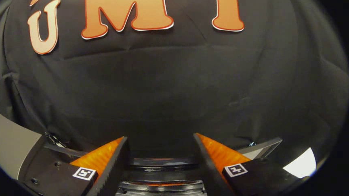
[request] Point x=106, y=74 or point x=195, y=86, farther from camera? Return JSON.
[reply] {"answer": "point x=195, y=86"}
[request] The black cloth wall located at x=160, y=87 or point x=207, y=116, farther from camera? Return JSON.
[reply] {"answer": "point x=207, y=116"}
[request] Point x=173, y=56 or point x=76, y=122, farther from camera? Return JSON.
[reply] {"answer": "point x=76, y=122"}
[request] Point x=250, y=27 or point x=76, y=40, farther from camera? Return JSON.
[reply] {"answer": "point x=250, y=27"}
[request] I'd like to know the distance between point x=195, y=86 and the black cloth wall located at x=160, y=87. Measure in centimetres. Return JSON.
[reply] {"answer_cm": 16.5}
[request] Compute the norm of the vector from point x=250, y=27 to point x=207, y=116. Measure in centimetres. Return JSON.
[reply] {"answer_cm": 57.8}
